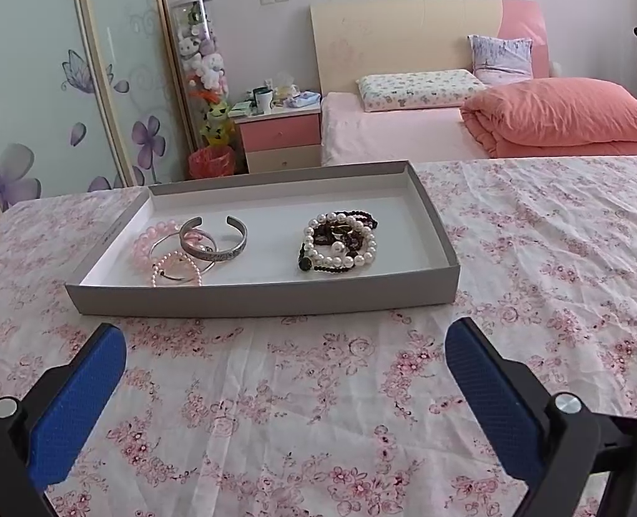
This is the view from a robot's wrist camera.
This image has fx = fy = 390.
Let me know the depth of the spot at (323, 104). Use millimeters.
1964 millimeters.
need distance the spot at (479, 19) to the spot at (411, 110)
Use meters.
0.869 meters.
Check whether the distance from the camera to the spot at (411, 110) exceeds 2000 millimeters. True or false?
False.
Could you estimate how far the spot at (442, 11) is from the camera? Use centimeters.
181.0 centimeters.
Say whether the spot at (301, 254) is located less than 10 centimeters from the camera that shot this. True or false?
False.
